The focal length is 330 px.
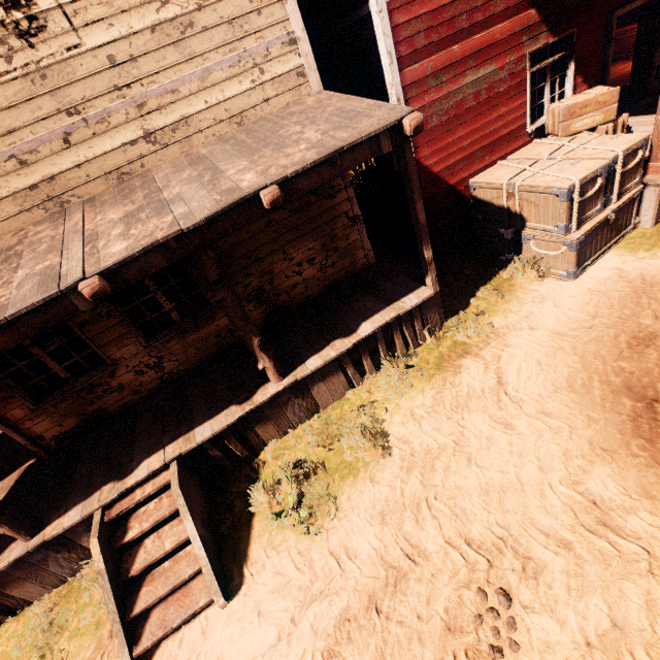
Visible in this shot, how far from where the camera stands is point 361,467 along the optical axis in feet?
15.6

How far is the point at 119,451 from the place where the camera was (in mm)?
5348

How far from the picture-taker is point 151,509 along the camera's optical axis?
15.2 feet

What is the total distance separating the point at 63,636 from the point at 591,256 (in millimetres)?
10225

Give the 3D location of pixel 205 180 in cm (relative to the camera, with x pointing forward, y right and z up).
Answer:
(401, -151, 181)

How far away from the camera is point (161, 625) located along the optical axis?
3.93 meters

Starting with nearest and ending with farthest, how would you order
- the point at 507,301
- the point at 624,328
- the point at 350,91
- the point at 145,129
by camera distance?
the point at 145,129 → the point at 624,328 → the point at 507,301 → the point at 350,91

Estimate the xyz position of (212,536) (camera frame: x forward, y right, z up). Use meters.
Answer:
(4.55, -1.61, -2.85)

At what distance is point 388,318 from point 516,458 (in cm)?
266

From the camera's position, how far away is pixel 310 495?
4.61m

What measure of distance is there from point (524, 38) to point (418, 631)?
32.9 ft

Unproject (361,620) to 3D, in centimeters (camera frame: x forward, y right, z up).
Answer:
(345, 33, -303)

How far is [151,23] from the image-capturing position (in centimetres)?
426

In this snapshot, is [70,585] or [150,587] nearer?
[150,587]

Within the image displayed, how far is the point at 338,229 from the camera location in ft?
21.6

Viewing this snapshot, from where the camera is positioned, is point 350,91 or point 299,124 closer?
point 299,124

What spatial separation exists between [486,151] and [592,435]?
635 centimetres

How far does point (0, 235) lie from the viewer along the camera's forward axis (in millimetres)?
4480

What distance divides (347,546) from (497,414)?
268 centimetres

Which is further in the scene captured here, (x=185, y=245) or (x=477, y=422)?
(x=477, y=422)

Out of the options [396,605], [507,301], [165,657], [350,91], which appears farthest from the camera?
[350,91]

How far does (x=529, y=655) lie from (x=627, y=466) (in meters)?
2.19

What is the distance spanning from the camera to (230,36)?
4652 millimetres
